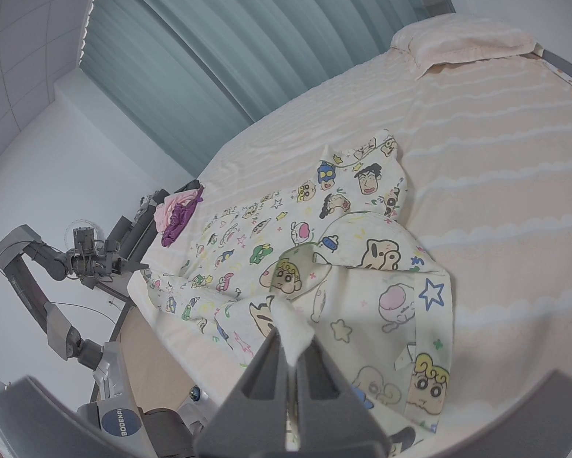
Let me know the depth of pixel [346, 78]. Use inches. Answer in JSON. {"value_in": 29.7}
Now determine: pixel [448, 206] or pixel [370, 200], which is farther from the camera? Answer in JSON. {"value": "pixel [370, 200]"}
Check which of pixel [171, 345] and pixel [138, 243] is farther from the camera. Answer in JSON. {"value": "pixel [138, 243]"}
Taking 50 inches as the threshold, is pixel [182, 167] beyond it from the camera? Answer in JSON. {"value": true}
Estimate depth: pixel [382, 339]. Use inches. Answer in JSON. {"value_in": 5.6}
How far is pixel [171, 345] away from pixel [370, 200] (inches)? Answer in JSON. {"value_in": 18.8}
